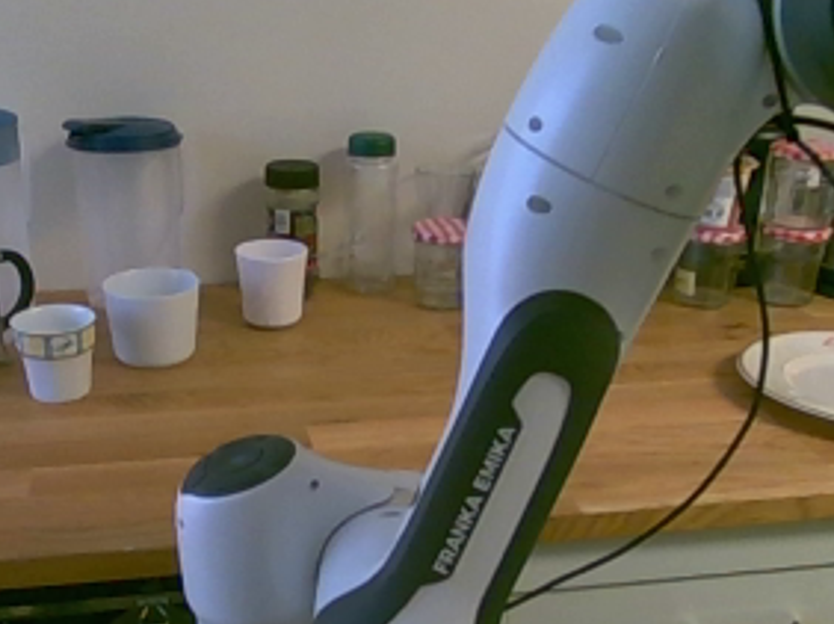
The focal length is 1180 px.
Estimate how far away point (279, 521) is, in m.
0.659
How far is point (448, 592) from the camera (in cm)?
58.2
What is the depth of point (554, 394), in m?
0.558
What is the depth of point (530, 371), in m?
0.554
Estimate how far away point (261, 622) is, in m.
0.677
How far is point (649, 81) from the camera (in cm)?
53.9
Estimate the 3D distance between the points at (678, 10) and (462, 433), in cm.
21.6
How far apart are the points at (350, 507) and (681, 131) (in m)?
0.271
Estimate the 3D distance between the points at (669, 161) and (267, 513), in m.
0.278
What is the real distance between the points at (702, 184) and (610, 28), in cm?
8.7
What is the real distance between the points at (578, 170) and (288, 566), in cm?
27.0
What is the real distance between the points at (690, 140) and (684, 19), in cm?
5.4
